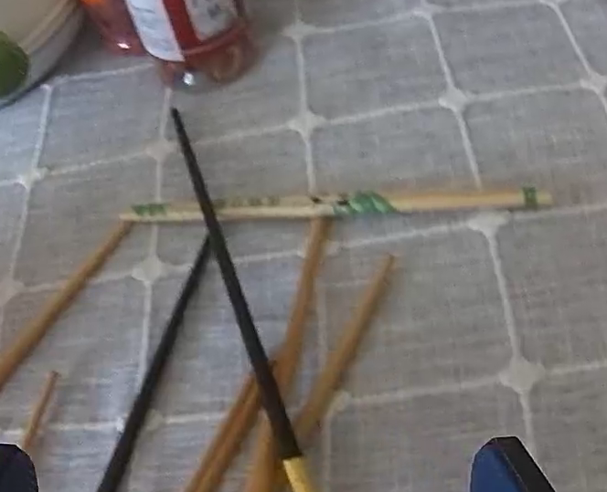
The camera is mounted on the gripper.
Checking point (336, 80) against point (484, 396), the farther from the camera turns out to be point (336, 80).
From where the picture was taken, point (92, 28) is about 0.395 m away.
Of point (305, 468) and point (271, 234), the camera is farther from point (271, 234).
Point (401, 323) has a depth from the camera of 0.254 m.
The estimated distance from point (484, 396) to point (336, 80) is 0.178 m.
